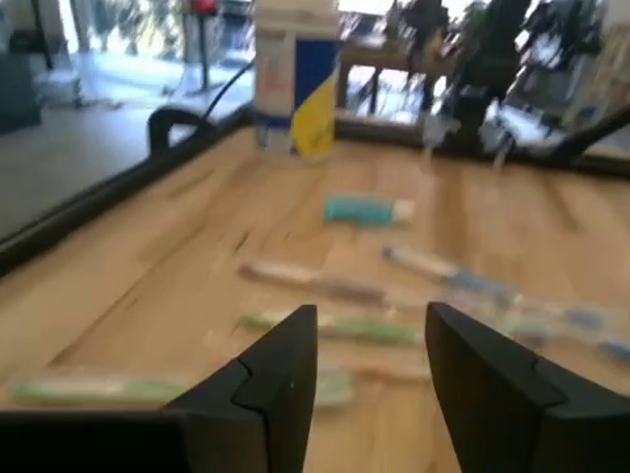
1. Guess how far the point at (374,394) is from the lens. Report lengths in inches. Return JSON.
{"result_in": 9.8}
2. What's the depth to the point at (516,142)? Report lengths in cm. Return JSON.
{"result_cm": 64.1}
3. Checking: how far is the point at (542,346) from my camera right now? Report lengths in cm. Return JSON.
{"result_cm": 29.1}
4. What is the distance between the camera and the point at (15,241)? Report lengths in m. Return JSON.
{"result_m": 0.342}
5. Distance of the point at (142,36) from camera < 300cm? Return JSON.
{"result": false}
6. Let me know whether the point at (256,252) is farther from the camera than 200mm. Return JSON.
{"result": true}
